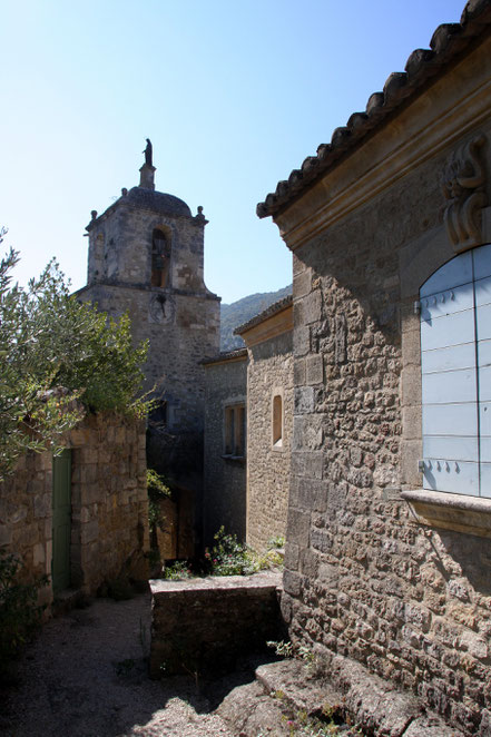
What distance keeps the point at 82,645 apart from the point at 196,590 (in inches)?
61.7

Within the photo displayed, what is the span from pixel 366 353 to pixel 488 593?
1714 millimetres

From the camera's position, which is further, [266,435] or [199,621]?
[266,435]

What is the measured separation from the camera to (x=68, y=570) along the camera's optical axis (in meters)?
6.88

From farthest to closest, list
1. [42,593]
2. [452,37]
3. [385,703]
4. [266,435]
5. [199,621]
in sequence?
[266,435] > [42,593] > [199,621] > [385,703] > [452,37]

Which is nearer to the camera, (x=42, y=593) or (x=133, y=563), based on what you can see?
(x=42, y=593)

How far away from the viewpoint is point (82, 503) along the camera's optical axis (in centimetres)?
696

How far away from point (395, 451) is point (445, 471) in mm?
496

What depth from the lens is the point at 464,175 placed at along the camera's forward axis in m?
3.13

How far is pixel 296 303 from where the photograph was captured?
5.04 meters

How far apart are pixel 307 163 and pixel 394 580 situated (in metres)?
3.02

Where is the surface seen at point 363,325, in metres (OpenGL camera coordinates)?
(0.84, 0.30, -4.12)

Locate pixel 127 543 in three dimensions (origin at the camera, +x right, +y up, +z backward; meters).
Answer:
(-1.68, -2.50, -8.27)

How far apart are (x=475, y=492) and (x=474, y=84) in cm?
214

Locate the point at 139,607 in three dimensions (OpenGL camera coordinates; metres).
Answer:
(-1.28, -2.89, -7.01)

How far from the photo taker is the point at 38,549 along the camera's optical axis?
229 inches

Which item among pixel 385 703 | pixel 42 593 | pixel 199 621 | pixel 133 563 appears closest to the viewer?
pixel 385 703

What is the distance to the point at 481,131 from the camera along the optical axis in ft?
10.1

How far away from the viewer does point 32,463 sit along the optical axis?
18.9 feet

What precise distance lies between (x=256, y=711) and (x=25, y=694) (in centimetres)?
183

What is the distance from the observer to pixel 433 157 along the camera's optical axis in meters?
3.48

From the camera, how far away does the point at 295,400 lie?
16.4ft

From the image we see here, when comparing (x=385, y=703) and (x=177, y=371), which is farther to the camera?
(x=177, y=371)
